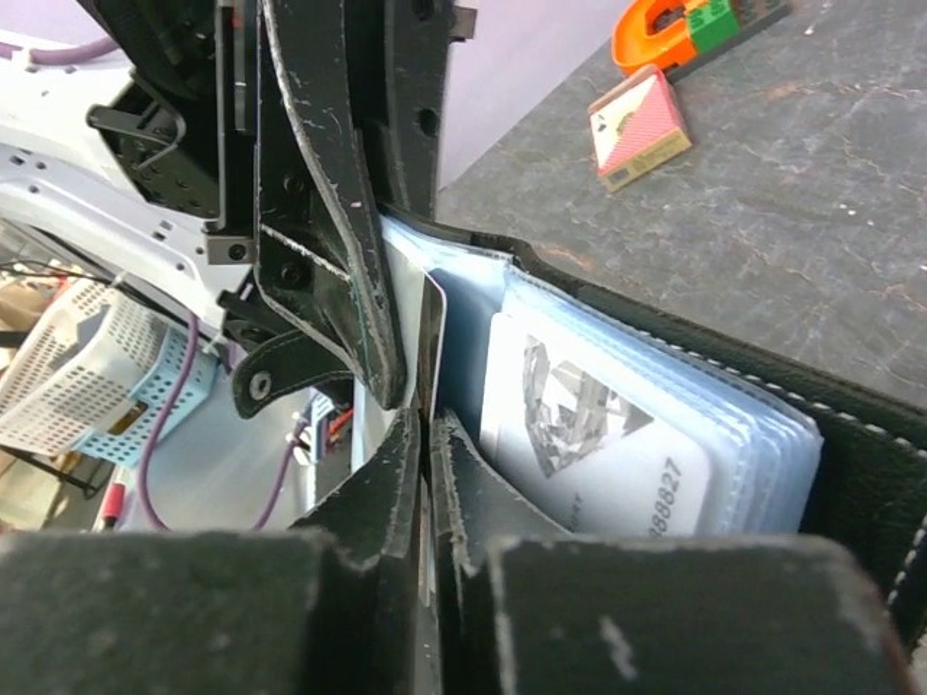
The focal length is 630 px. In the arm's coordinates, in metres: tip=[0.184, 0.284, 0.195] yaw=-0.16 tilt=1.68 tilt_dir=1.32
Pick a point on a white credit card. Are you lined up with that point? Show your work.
White credit card: pixel (582, 426)
Where the gripper would land, going straight down: (734, 655)
Offset right in the picture ≈ 0.044 m (as if seen from straight overhead; perspective puts the point's pixel left of the landing spot)
Offset up in the picture ≈ -0.036 m (as if seen from straight overhead; perspective puts the point's pixel above the landing spot)
Picture right, in the arm's axes = (cos(yaw), sin(yaw)) = (cos(-0.16), sin(-0.16)) = (0.987, -0.159)
Picture up, in the arm's axes = (-sin(yaw), cos(yaw)) = (0.159, 0.987)
Move = offset right * picture right + offset up * picture up = 0.044 * (0.987, -0.159) + (-0.036) * (0.159, 0.987) = (0.038, -0.043) m
Goal = tip + move = (0.184, 0.284) + (0.038, -0.043) = (0.222, 0.241) m
Distance to move = sqrt(0.038^2 + (-0.043)^2) = 0.057 m
Lined up (within 0.02 m)? 0.057 >= 0.02, so no
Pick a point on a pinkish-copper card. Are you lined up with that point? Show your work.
Pinkish-copper card: pixel (640, 129)
Where the gripper would land, going straight down: (734, 655)
Offset right in the picture ≈ 0.068 m (as if seen from straight overhead; perspective puts the point's pixel left of the landing spot)
Offset up in the picture ≈ 0.352 m
Picture right, in the arm's axes = (cos(yaw), sin(yaw)) = (cos(-0.16), sin(-0.16)) = (0.987, -0.159)
Picture up, in the arm's axes = (-sin(yaw), cos(yaw)) = (0.159, 0.987)
Move = offset right * picture right + offset up * picture up = 0.068 * (0.987, -0.159) + 0.352 * (0.159, 0.987) = (0.123, 0.337) m
Goal = tip + move = (0.184, 0.284) + (0.123, 0.337) = (0.307, 0.621) m
Distance to move = sqrt(0.123^2 + 0.337^2) = 0.359 m
Lined up (within 0.02 m)? 0.359 >= 0.02, so no
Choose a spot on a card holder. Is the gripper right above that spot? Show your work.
Card holder: pixel (895, 464)
Where the gripper would land, going straight down: (734, 655)
Offset right in the picture ≈ 0.078 m
Offset up in the picture ≈ -0.057 m (as if seen from straight overhead; perspective puts the point's pixel above the landing spot)
Picture right, in the arm's axes = (cos(yaw), sin(yaw)) = (cos(-0.16), sin(-0.16)) = (0.987, -0.159)
Picture up, in the arm's axes = (-sin(yaw), cos(yaw)) = (0.159, 0.987)
Move = offset right * picture right + offset up * picture up = 0.078 * (0.987, -0.159) + (-0.057) * (0.159, 0.987) = (0.068, -0.069) m
Goal = tip + move = (0.184, 0.284) + (0.068, -0.069) = (0.252, 0.215) m
Distance to move = sqrt(0.068^2 + (-0.069)^2) = 0.097 m
Lined up (within 0.02 m)? 0.097 >= 0.02, so no
